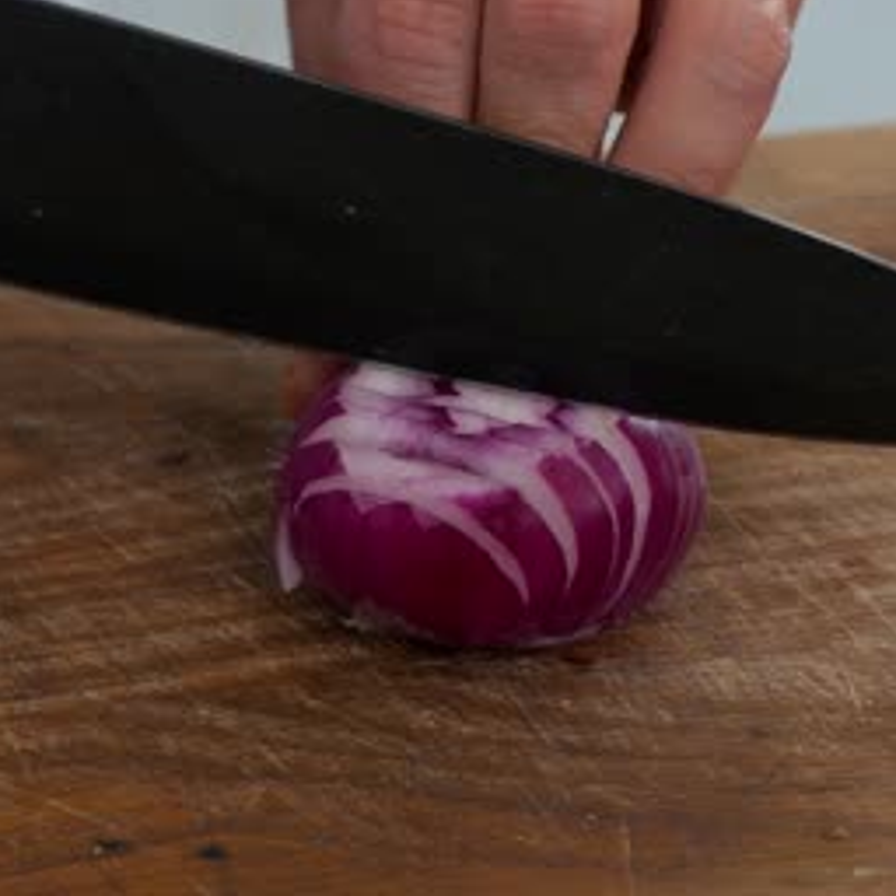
The sliced red onion half near (x=481, y=509): how long? Reply in plain English.
=> From one end to the other, the sliced red onion half near (x=481, y=509) is roughly 6.8 centimetres.
